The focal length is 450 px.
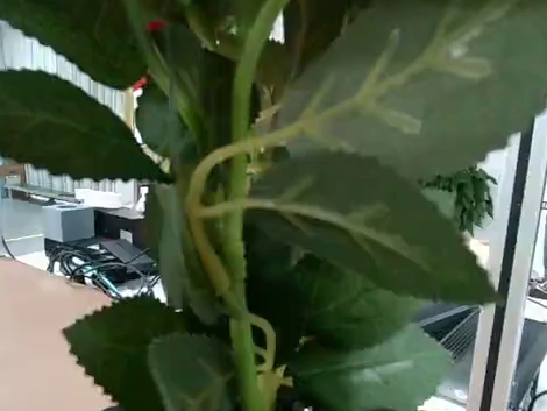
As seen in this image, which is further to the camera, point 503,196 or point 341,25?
point 503,196

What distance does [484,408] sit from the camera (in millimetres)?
462

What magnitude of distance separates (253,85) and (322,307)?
0.05 m

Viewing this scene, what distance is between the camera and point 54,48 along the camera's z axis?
3.25 inches

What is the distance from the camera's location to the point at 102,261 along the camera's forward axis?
3.291ft

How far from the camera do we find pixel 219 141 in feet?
0.28

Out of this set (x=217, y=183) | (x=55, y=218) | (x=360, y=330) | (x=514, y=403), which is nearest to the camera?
(x=217, y=183)

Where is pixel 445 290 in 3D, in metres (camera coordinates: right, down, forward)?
(0.027, 0.014, 0.070)

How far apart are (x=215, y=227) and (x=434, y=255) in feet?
0.13

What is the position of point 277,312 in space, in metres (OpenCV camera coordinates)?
(0.001, 0.025, 0.105)

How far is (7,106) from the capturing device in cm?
7.8

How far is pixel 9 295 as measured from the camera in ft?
2.94

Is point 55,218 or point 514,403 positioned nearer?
point 514,403

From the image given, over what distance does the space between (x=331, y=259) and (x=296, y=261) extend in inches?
0.88

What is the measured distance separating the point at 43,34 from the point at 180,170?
0.03 m

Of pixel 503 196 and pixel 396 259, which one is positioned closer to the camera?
pixel 396 259

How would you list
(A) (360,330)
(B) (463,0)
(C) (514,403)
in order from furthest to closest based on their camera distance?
(C) (514,403) > (A) (360,330) > (B) (463,0)

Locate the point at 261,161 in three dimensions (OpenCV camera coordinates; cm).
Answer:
(-0.2, -0.8, 8.5)

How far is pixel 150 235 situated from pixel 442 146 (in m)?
0.07

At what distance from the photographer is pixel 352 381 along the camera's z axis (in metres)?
0.11

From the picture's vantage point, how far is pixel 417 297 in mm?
73

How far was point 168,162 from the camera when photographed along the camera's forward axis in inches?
3.56
